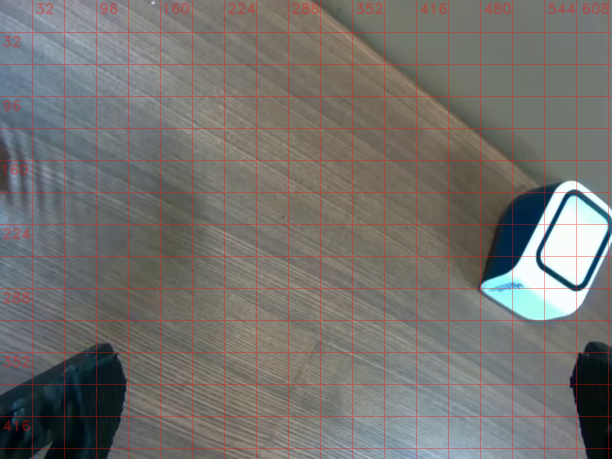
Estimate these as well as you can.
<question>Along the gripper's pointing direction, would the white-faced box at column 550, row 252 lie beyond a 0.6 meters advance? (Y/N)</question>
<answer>N.</answer>
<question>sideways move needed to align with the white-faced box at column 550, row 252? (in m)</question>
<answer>Best guess: 0.188 meters right.</answer>
